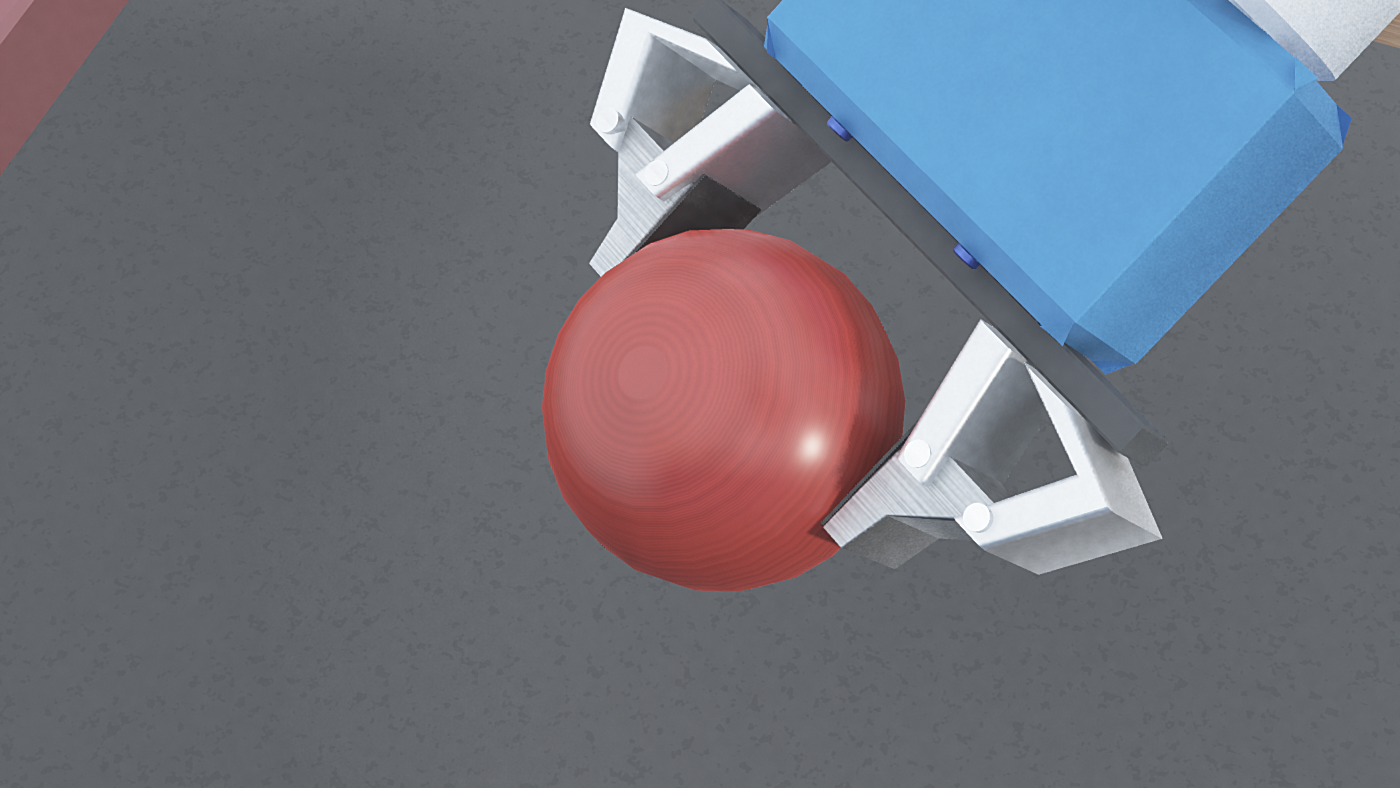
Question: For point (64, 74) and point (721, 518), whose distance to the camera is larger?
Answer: Point (64, 74), by depth.

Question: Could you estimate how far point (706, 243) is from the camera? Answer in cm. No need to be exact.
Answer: The depth is 44cm.

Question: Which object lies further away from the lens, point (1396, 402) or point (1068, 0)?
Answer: Looks like point (1396, 402).

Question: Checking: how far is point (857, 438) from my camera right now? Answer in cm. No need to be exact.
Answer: Somewhere near 44cm.

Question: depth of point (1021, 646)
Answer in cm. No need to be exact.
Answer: Point (1021, 646) sits about 55cm away.

